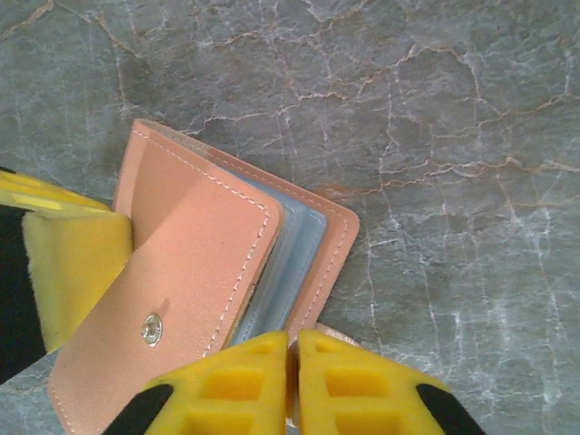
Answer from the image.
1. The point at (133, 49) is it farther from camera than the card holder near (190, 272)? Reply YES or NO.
YES
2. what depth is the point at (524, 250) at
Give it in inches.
4.2 in, roughly.
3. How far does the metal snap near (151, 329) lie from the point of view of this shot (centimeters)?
Roughly 10.6 cm from the viewpoint.
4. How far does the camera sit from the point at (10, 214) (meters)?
Depth: 0.074 m.
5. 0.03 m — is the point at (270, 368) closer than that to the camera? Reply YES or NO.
NO
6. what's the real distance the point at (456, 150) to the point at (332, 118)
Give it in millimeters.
I get 40 mm.
